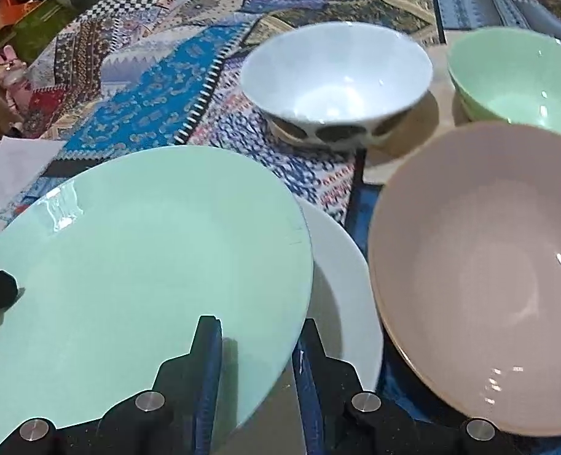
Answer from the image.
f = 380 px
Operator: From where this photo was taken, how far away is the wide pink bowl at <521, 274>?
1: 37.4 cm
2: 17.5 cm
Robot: 2
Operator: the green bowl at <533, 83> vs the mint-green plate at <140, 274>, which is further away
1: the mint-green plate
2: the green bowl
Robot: 2
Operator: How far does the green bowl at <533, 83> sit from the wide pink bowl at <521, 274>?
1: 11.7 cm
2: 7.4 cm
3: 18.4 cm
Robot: 3
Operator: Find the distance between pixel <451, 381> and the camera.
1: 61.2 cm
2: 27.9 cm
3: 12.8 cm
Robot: 3
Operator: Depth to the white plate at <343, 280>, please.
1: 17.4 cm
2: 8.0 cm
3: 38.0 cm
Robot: 1
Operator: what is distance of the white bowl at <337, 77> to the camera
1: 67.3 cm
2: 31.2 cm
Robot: 2
